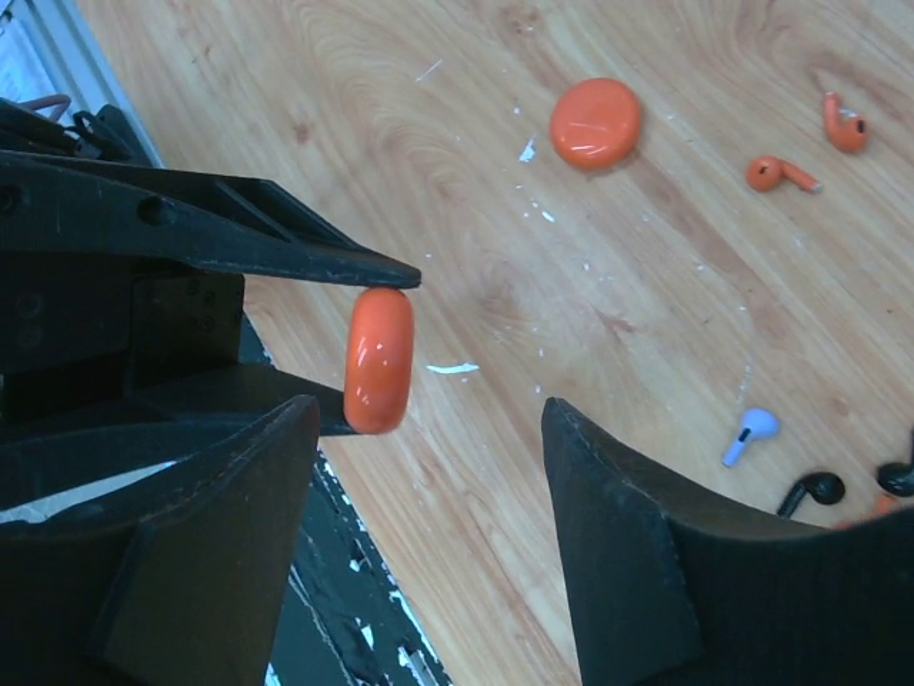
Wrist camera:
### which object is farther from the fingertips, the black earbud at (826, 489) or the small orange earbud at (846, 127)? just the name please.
small orange earbud

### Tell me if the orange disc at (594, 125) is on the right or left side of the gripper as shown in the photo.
right

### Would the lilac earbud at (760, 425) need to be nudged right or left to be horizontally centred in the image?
left

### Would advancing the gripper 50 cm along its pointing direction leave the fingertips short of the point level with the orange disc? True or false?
false

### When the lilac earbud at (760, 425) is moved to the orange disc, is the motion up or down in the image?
up

